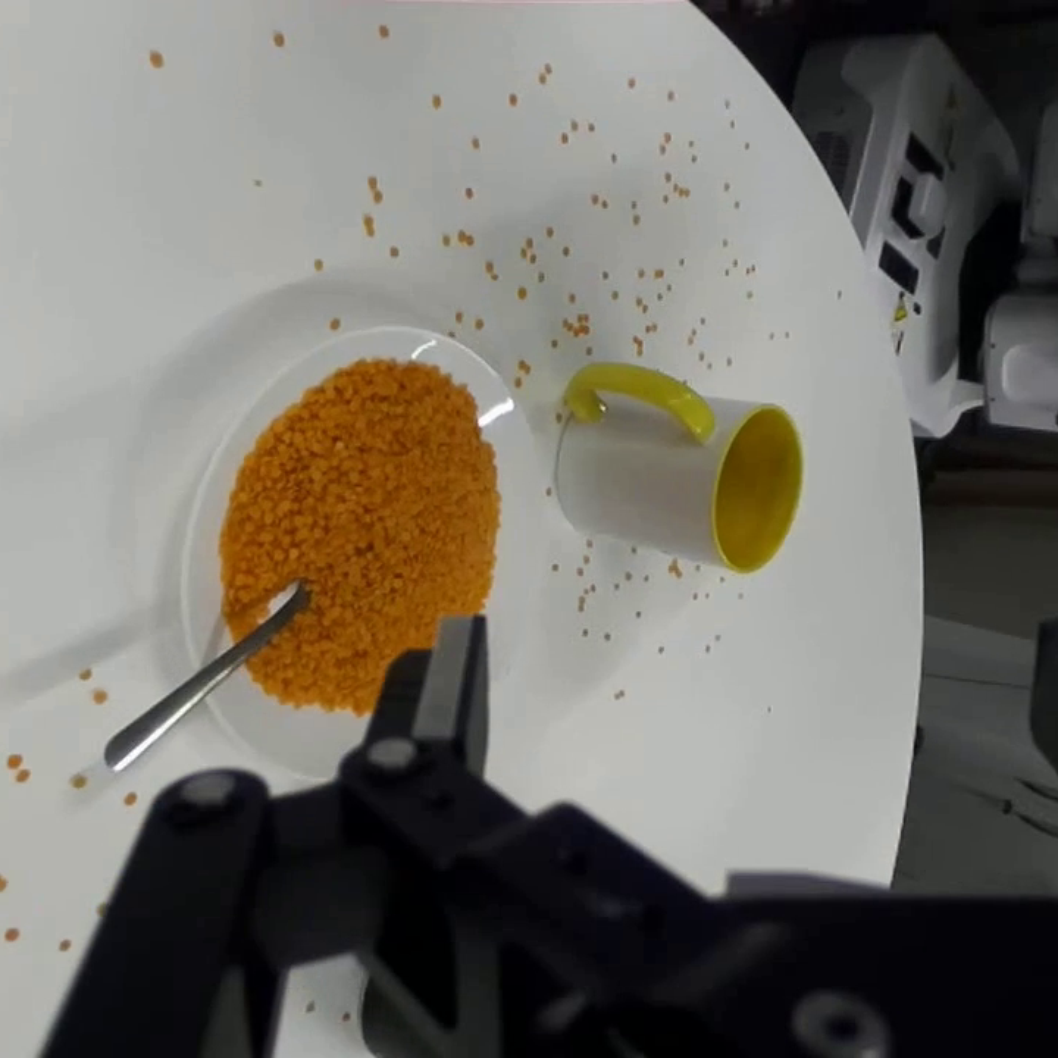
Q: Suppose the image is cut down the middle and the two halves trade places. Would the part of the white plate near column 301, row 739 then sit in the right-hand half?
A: yes
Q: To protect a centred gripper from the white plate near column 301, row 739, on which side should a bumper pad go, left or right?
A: left
